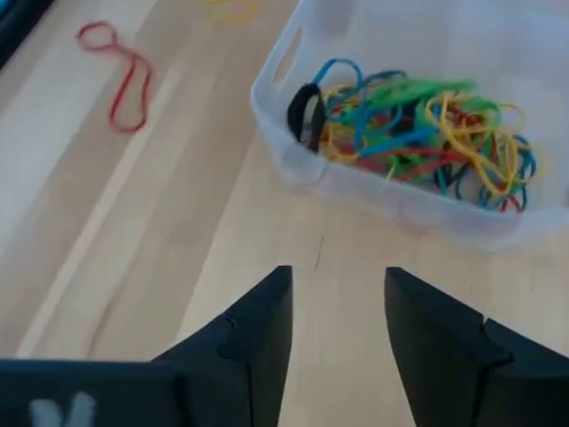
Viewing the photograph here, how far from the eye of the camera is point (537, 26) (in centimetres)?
34.9

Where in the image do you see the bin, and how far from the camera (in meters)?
[429,208], 0.243 meters

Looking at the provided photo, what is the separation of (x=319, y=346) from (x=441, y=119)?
0.562 ft

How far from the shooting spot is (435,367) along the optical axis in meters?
0.072

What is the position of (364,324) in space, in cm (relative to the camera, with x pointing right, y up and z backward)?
(5.1, -7.0, -24.1)

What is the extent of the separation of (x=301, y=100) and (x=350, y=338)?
0.552 feet

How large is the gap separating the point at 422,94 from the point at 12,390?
28.6 centimetres

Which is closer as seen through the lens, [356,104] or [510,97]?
[356,104]

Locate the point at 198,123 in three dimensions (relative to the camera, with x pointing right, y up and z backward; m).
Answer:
(-0.069, 0.072, -0.312)

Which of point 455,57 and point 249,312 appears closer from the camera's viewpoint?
point 249,312

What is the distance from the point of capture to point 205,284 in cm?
25.5

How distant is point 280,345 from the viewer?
3.22 inches

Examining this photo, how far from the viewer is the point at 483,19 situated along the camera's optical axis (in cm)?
35.5

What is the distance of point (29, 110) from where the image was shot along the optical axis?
32.2 cm

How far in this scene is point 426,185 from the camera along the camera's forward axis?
27.5 centimetres

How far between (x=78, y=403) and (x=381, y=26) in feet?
1.267

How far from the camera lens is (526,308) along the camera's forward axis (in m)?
0.242

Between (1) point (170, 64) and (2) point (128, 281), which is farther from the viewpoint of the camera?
(1) point (170, 64)
